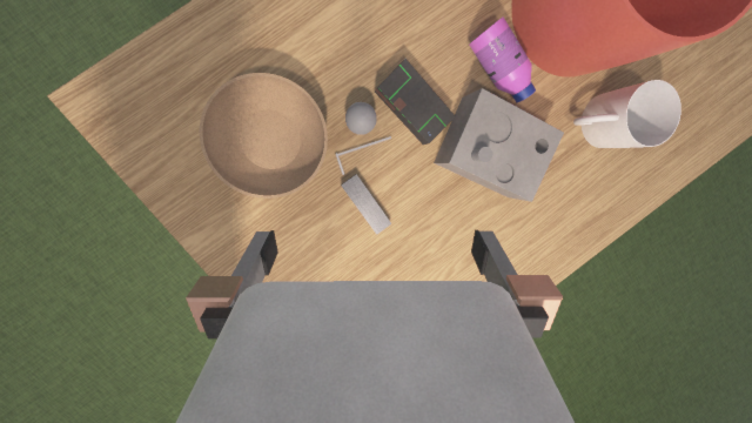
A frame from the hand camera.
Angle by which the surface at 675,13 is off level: 88 degrees
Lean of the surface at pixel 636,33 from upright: 0 degrees
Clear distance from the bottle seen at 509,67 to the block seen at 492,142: 21 mm
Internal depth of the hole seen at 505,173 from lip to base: 4 mm
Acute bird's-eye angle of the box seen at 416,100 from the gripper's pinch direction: 45 degrees
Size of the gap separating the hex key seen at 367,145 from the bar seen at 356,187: 9 mm
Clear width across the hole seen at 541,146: 21 mm
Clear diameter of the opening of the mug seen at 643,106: 88 mm
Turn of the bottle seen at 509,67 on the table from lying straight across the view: 51 degrees
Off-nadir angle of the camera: 13 degrees
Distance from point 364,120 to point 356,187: 94 mm
